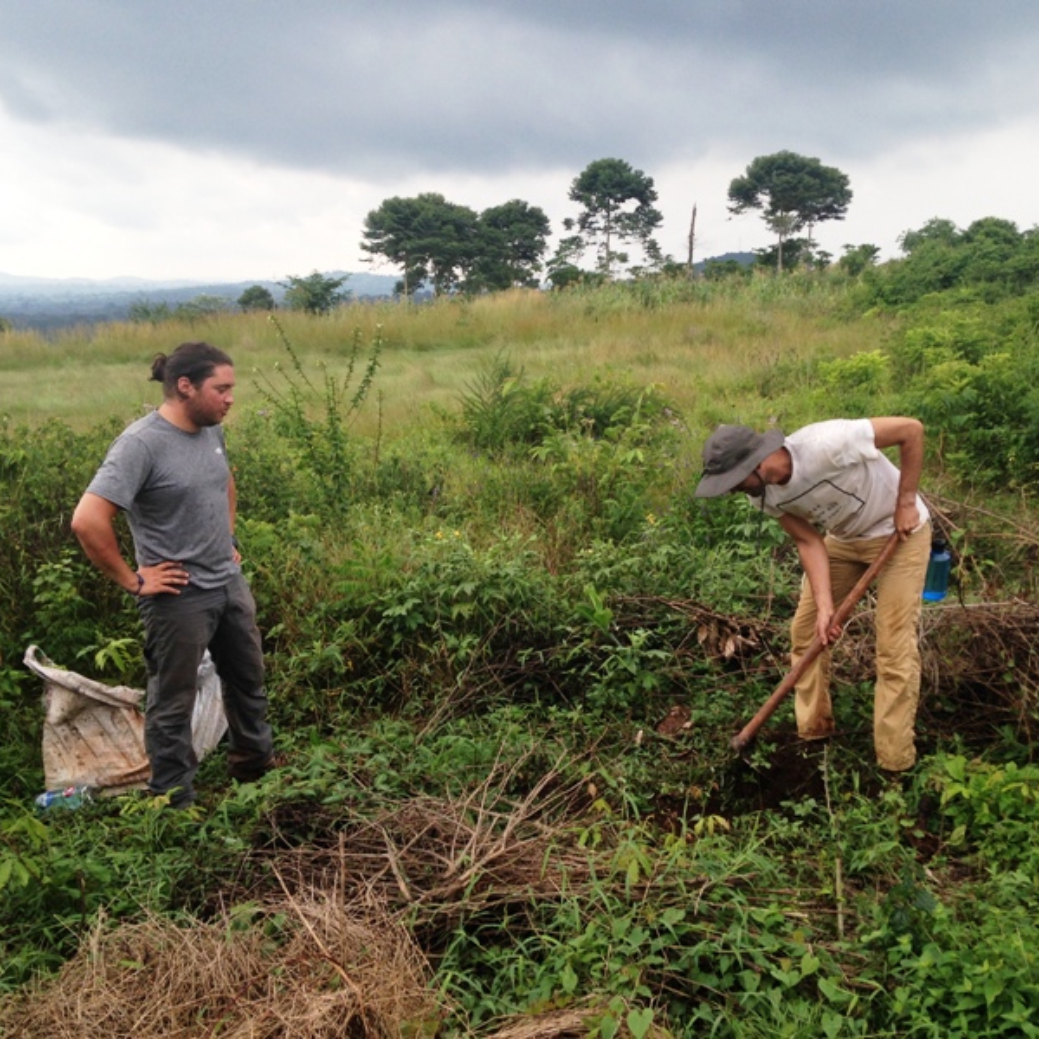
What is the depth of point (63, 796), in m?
3.623
